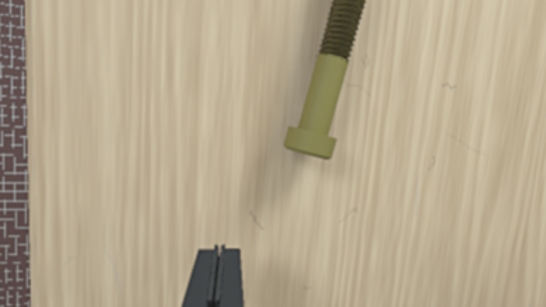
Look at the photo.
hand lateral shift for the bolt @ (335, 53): 3.3 cm to the right.
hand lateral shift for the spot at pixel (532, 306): 13.9 cm to the right.
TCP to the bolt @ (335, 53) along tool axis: 3.9 cm.
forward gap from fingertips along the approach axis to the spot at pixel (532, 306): 3.9 cm.
